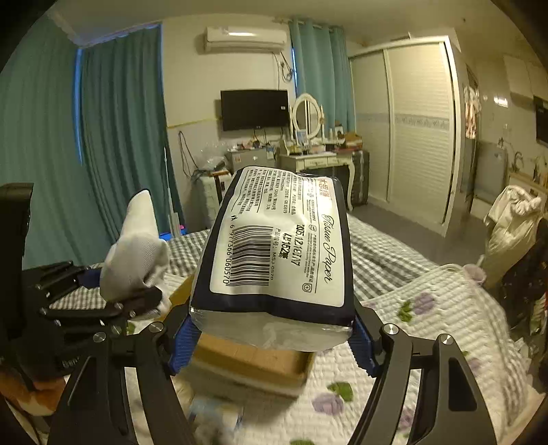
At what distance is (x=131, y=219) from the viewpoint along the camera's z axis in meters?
0.16

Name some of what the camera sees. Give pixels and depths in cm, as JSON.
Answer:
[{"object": "dressing table", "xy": [318, 161], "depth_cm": 198.9}, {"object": "tissue paper pack", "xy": [281, 246], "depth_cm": 9.0}, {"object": "floral quilt", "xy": [438, 328], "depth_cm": 22.5}]

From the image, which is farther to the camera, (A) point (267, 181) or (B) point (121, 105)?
(B) point (121, 105)

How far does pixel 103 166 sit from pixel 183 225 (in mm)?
1090

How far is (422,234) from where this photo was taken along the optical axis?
5.649ft

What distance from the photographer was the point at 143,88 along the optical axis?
1402 millimetres

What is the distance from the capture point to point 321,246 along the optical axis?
0.10 metres

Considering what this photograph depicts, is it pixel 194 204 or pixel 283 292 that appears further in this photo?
pixel 194 204

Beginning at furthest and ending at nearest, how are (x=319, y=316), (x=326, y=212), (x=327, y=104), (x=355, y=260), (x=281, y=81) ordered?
(x=327, y=104), (x=281, y=81), (x=355, y=260), (x=326, y=212), (x=319, y=316)

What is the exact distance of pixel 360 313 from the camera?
0.08 metres

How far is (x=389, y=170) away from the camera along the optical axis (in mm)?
2135

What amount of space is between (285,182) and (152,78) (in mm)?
2300

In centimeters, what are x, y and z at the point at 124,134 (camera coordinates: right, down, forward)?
(-145.3, -93.0, 152.2)

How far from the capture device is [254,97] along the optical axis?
1.82m

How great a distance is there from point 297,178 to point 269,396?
0.990 ft

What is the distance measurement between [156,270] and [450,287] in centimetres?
41.8

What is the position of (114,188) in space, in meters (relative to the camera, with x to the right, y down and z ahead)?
(-1.598, -0.410, 1.646)

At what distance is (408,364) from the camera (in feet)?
0.17
